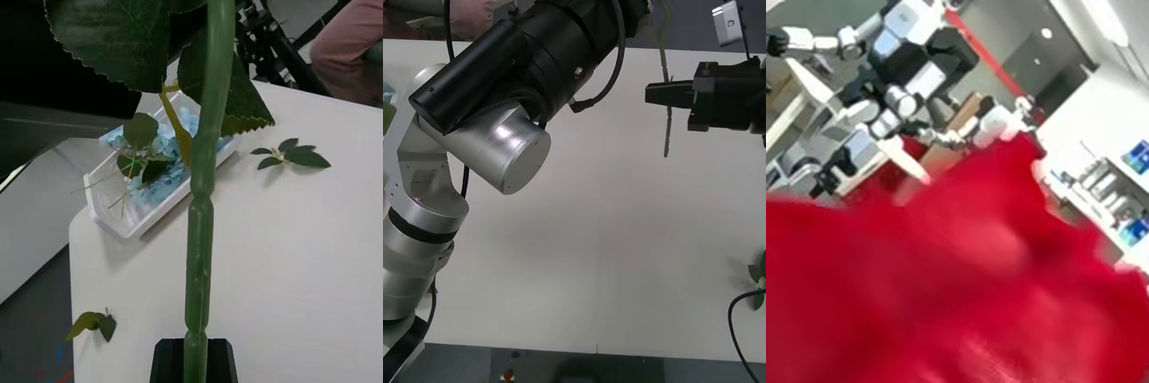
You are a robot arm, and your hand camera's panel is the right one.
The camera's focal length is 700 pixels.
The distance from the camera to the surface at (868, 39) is 9.2 feet.
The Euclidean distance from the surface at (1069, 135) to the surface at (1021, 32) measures 3.1 feet.
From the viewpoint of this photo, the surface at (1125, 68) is 20.2 feet away.
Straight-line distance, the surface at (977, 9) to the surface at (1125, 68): 4.3 feet.
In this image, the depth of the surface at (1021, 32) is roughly 20.3 feet.
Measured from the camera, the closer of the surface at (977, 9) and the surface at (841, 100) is the surface at (841, 100).
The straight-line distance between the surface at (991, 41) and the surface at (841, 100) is 11.6 feet.
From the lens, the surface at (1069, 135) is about 20.2 feet away.
